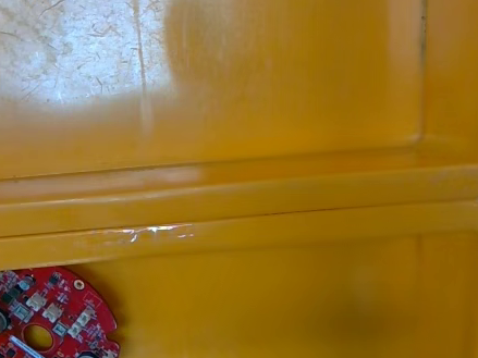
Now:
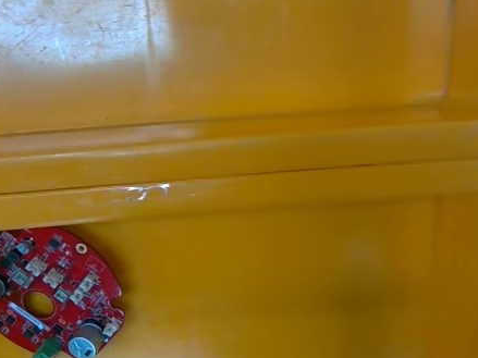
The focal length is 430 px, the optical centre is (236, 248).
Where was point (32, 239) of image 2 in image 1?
[32, 276]
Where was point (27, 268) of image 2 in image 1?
[28, 303]
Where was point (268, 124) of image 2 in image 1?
[253, 169]
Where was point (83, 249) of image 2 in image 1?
[80, 285]
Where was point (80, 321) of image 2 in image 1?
[77, 354]
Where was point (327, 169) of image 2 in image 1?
[305, 212]
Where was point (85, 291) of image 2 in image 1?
[82, 325]
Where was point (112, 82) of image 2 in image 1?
[109, 130]
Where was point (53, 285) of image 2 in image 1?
[52, 320]
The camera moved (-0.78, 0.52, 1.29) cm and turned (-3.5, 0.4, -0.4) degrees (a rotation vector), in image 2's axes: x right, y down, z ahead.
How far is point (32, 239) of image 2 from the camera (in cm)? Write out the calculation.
In image 1: (32, 276)
Lens distortion: small
With the camera's turn undone = (32, 276) rotated by (3.5, -0.4, 0.4) degrees = (29, 248)
Shift in y = 248 - 239 = 9 px, too small to triangulate
Depth by eye ≈ 23.1 cm
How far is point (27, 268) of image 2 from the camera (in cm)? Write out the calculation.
In image 1: (28, 303)
Lens distortion: small
With the camera's turn undone = (28, 303) rotated by (3.5, -0.4, 0.4) degrees = (25, 275)
Shift in y = 275 - 268 = 7 px, too small to triangulate
Depth by eye ≈ 23.2 cm
